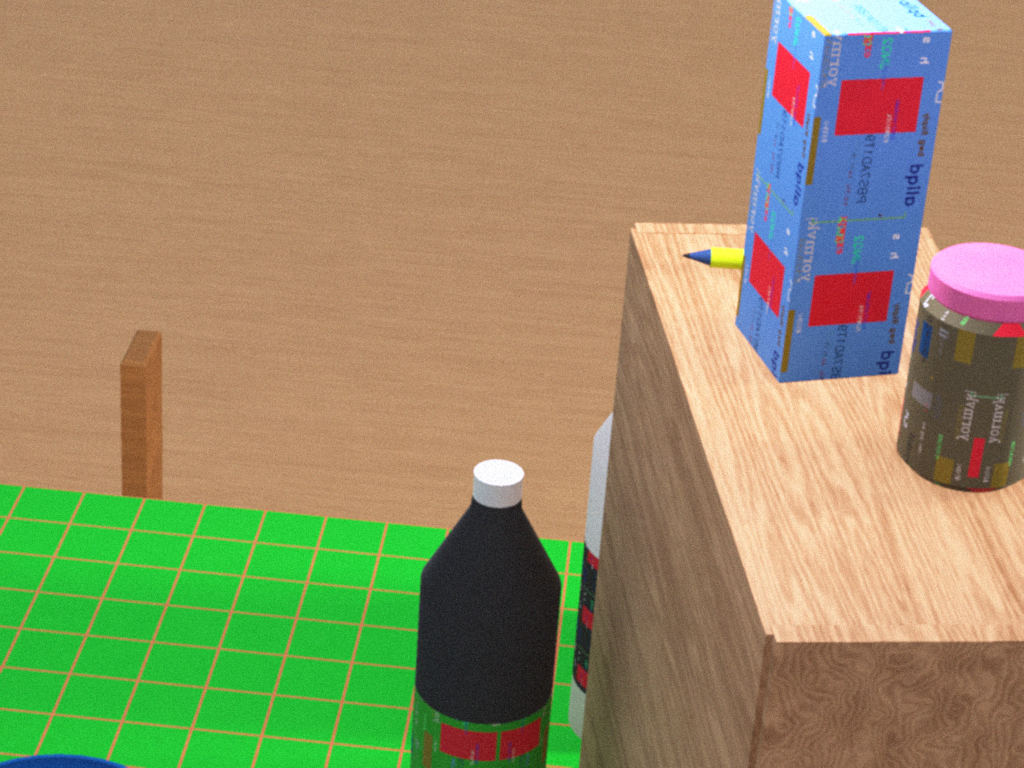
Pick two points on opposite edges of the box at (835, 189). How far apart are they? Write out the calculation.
Real size ≈ 9.8 cm
Edge pixels: (752, 179), (925, 200)
Apparent size = √((925 − 752)² + (200 − 179)²) = 174 px
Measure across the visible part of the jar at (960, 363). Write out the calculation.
Real size ≈ 12.4 cm
Edge pixels: (960, 244), (960, 490)
Apparent size = 490 − 244 = 246 px
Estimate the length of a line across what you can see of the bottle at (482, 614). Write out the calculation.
Real size ≈ 8.6 cm
Edge pixels: (419, 611), (558, 619)
Apparent size = √((558 − 419)² + (619 − 611)²) = 139 px
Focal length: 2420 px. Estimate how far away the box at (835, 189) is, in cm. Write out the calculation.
Distance = focal length × real size / apparent size = 2420 × 9.8 / 174 = 136.3 cm
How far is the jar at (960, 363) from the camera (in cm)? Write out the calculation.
Distance = focal length × real size / apparent size = 2420 × 12.4 / 246 = 122.0 cm
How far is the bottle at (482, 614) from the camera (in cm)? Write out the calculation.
Distance = focal length × real size / apparent size = 2420 × 8.6 / 139 = 149.7 cm
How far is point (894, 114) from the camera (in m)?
1.260
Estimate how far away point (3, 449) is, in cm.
369.4
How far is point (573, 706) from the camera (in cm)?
175.9
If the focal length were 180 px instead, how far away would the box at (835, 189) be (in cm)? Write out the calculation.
Distance = focal length × real size / apparent size = 180 × 9.8 / 174 = 10.1 cm
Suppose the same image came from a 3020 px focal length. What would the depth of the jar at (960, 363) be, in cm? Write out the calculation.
Distance = focal length × real size / apparent size = 3020 × 12.4 / 246 = 152.2 cm
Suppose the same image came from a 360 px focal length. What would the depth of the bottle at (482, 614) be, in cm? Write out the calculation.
Distance = focal length × real size / apparent size = 360 × 8.6 / 139 = 22.3 cm
